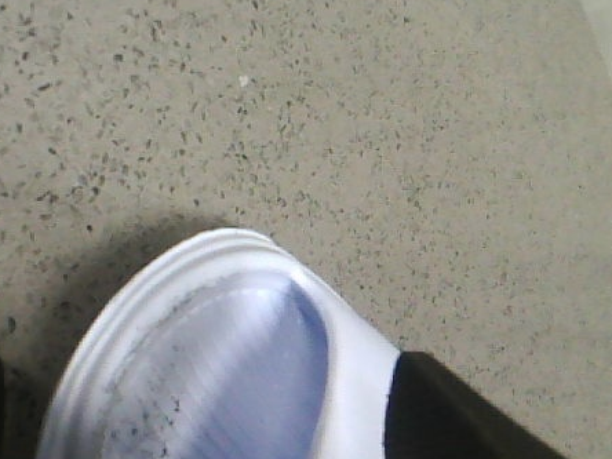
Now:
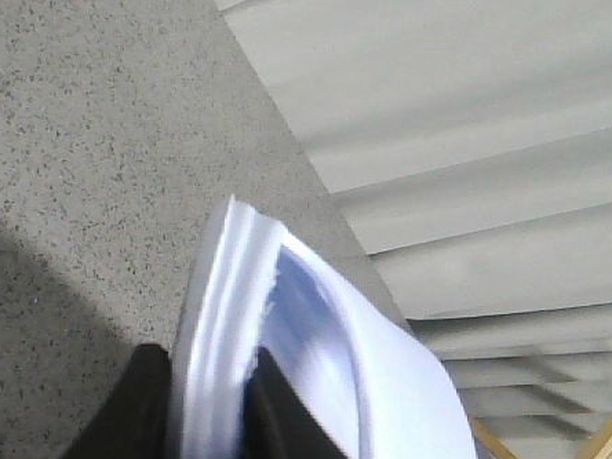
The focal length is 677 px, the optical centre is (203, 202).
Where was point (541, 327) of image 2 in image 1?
out of view
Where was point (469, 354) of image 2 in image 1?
out of view
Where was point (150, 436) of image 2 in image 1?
on the gripper
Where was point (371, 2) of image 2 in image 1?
out of view
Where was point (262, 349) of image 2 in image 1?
moved
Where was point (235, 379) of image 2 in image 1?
moved
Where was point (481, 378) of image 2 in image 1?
out of view
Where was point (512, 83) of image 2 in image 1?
out of view
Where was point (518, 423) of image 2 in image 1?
out of view
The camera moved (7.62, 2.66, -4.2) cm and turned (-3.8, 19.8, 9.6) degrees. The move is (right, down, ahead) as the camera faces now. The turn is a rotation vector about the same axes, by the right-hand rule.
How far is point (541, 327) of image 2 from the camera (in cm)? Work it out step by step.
Match in image 1: out of view, so can't triangulate
Estimated depth: about 91.0 cm
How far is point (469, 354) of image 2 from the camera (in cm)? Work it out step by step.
Match in image 1: out of view, so can't triangulate
Estimated depth: about 100.2 cm
